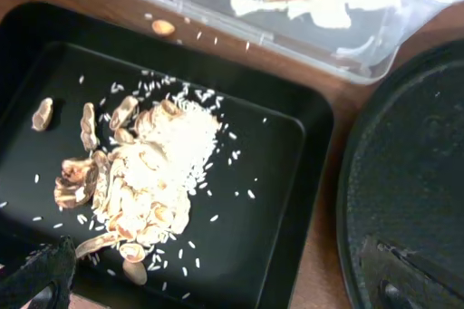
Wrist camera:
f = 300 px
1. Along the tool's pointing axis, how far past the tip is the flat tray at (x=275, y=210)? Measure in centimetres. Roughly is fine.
About 12 centimetres.
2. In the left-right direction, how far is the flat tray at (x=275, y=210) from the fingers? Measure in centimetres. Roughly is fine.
Right 4 centimetres.
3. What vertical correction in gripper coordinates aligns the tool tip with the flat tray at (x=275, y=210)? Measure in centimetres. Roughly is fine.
Down 8 centimetres.
